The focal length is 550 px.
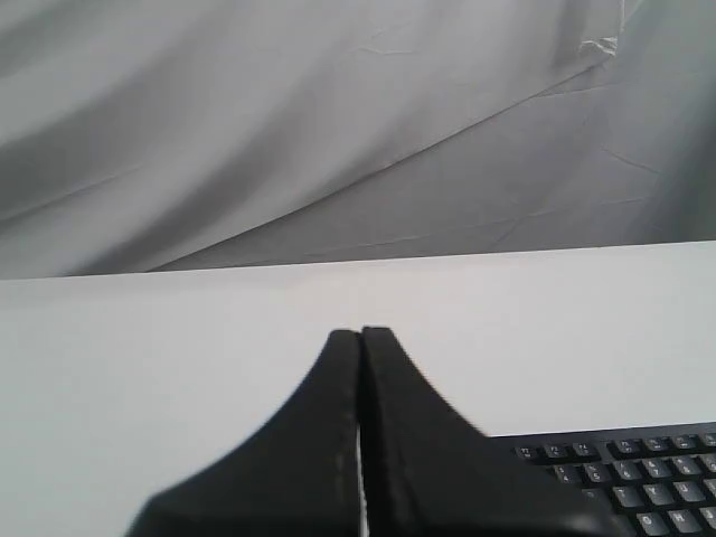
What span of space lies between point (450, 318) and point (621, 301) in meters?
0.110

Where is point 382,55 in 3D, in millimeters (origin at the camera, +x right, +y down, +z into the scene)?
(30, -218, 640)

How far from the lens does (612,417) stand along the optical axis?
274 mm

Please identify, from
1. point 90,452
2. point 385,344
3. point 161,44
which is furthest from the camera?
point 161,44

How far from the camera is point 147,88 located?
672 mm

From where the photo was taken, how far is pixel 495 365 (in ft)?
1.058

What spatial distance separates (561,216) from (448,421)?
720 mm

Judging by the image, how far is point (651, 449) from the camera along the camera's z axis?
0.765ft

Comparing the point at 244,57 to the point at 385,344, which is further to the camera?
the point at 244,57

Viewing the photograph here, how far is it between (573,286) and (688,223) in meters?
0.475

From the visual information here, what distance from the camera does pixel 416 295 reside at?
399mm

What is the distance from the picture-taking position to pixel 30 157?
2.324ft

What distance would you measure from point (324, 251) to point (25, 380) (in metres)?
0.438

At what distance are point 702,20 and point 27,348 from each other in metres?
0.747

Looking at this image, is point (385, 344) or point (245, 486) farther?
point (385, 344)

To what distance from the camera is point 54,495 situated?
28.7cm

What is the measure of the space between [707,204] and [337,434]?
2.648 feet

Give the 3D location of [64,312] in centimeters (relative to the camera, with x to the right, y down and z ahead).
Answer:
(-22.7, 5.4, 43.3)

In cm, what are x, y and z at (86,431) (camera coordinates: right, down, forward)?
(-15.7, 10.9, 32.4)

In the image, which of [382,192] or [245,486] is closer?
[245,486]

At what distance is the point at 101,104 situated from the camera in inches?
26.74

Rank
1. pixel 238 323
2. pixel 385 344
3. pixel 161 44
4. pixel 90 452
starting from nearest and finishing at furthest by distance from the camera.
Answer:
pixel 385 344, pixel 90 452, pixel 238 323, pixel 161 44

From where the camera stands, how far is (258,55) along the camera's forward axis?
2.129ft
